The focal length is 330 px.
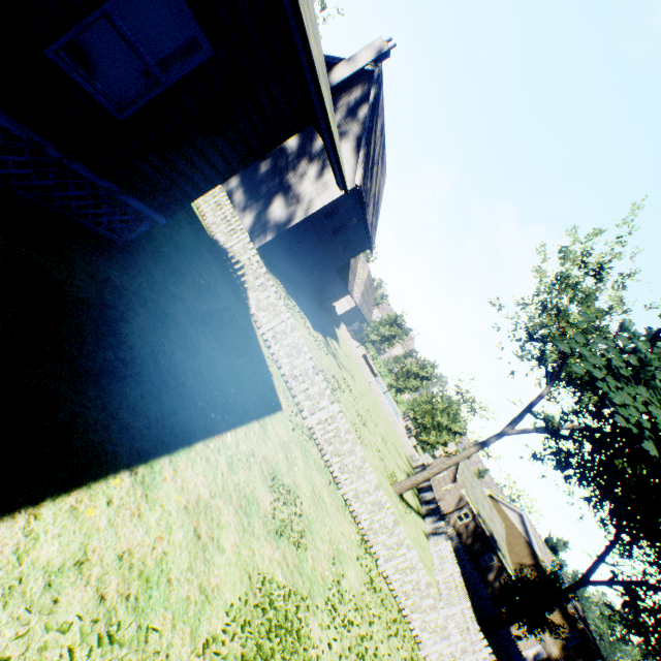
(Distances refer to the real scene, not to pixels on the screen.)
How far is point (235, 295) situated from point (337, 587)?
8874mm

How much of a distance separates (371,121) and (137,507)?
20.3 metres

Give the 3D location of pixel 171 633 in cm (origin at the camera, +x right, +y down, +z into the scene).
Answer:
(-174, 332, 362)

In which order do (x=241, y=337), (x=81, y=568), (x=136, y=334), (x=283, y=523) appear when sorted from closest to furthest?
1. (x=81, y=568)
2. (x=136, y=334)
3. (x=283, y=523)
4. (x=241, y=337)

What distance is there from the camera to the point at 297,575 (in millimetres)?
6273

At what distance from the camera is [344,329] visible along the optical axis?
40.1 m

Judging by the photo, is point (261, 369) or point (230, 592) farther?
point (261, 369)

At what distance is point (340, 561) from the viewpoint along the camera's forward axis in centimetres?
819

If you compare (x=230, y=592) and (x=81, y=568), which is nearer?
(x=81, y=568)

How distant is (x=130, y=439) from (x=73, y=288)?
2.44m

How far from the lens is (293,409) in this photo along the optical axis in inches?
429

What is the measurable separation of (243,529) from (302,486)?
3032 millimetres

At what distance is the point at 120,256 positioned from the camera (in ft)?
21.3

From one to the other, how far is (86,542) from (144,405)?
199 centimetres

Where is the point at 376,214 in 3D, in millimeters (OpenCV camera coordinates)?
(3742, -9459, 26906)

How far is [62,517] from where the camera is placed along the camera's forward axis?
3.25 meters

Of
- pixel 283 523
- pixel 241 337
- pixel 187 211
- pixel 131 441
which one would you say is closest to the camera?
pixel 131 441

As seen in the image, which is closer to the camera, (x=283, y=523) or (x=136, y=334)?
(x=136, y=334)

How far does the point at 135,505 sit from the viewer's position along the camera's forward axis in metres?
4.02

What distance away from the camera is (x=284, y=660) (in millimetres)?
4789

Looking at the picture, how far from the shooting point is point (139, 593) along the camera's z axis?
11.6 feet

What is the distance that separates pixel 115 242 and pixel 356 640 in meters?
9.56

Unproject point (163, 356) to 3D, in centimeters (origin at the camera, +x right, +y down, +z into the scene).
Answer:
(-306, 48, 607)
